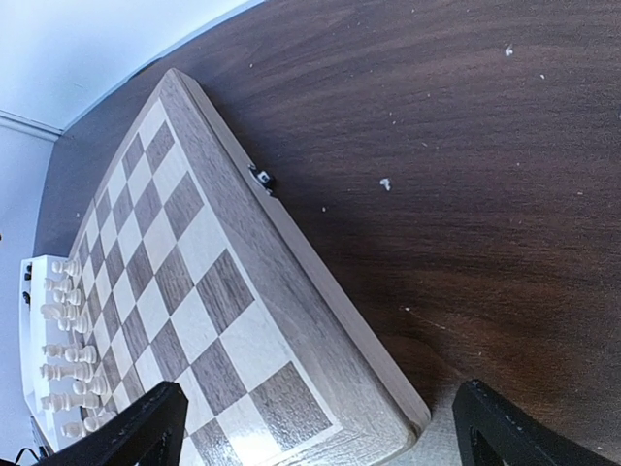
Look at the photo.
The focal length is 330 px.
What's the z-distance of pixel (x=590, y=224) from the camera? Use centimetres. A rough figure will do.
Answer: The camera sees pixel (x=590, y=224) at a depth of 9cm.
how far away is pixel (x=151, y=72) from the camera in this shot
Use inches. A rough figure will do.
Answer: Looking through the camera, pixel (x=151, y=72) is about 12in away.
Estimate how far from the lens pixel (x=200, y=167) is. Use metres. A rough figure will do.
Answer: Looking through the camera, pixel (x=200, y=167) is about 0.17m away.
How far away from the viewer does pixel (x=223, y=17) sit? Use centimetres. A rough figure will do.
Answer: In camera coordinates, pixel (x=223, y=17) has a depth of 25cm.
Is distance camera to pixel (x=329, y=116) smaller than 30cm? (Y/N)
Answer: Y
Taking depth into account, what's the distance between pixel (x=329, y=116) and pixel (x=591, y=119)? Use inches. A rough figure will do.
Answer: The real-world distance between pixel (x=329, y=116) and pixel (x=591, y=119) is approximately 5in.
